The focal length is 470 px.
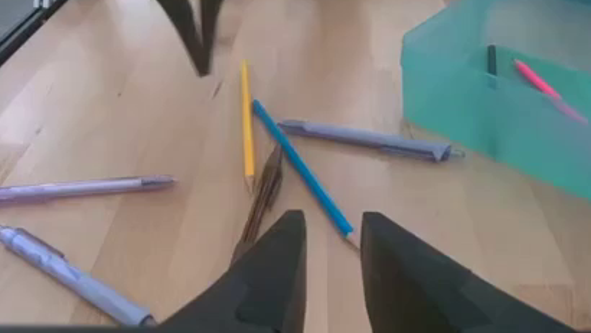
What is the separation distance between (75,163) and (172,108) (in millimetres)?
93

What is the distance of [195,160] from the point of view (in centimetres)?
35.3

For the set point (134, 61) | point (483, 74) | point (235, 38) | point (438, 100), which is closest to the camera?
point (483, 74)

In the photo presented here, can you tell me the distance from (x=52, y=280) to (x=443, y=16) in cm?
34.5

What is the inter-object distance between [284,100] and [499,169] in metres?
0.184

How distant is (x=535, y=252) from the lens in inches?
11.25

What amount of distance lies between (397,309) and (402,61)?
0.991 ft

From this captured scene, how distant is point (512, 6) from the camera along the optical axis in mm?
448

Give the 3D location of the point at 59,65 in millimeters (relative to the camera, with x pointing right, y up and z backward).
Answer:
(-239, 102, -469)

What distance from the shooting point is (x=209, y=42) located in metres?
0.343

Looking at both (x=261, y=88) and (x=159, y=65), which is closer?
(x=261, y=88)

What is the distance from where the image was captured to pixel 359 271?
0.908ft

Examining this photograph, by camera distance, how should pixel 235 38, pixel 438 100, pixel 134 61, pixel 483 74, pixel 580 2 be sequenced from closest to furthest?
pixel 483 74 < pixel 438 100 < pixel 580 2 < pixel 134 61 < pixel 235 38

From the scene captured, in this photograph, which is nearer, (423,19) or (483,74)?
(483,74)

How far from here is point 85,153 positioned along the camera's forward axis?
1.188 ft

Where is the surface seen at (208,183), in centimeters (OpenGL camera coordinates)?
(-6.2, -1.2, -33.5)

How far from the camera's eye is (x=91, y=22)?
54.6 cm

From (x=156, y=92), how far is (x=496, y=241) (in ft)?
1.008

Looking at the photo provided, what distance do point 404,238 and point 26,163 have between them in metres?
0.346

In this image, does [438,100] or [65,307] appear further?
[438,100]

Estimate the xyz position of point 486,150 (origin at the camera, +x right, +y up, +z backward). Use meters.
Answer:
(0.142, 0.012, -0.350)

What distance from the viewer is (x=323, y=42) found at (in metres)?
0.496

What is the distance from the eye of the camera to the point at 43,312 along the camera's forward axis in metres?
0.257
